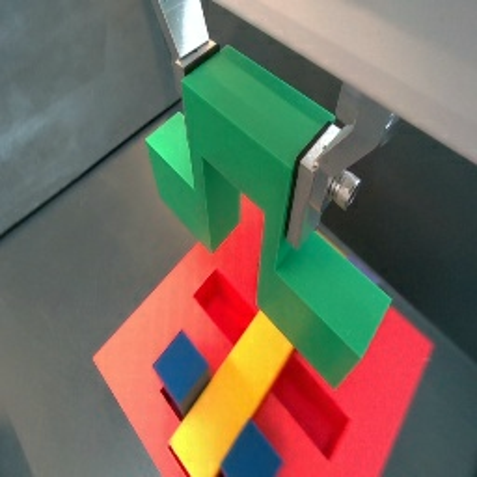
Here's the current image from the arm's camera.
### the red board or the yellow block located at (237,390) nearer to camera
the yellow block

